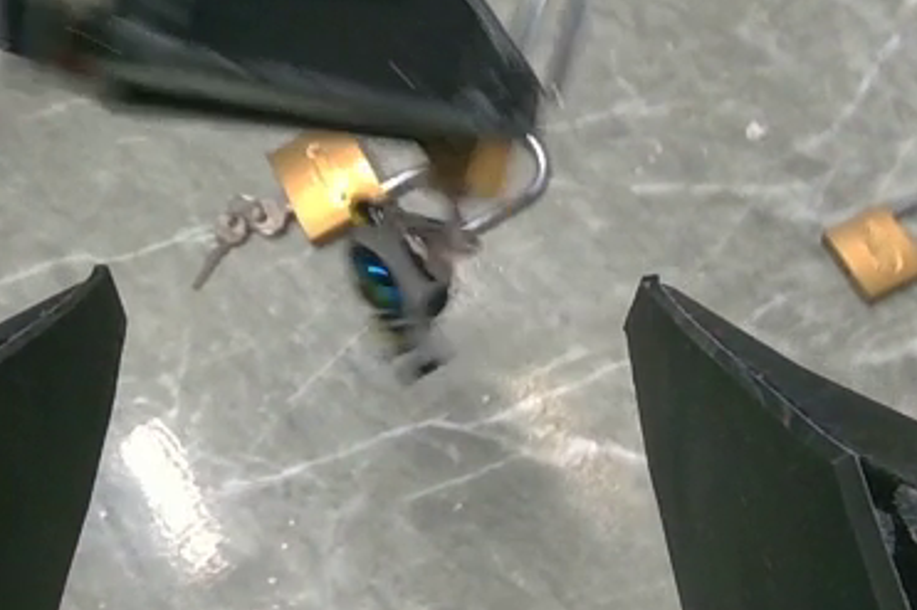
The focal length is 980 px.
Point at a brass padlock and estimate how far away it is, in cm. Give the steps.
Location: (878, 255)
Edges: (879, 208), (915, 279)
Span in pixels = sqrt((915 - 879)**2 + (279 - 208)**2) = 80 px
Real span ~ 3.5 cm
Distance from the camera = focal length * real span / span in pixels = 980 * 3.5 / 80 = 42.9 cm
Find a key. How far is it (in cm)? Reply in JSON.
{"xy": [231, 230], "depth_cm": 50.8}
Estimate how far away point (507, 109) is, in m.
0.188
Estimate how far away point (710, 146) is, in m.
0.485
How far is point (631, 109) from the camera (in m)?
0.500
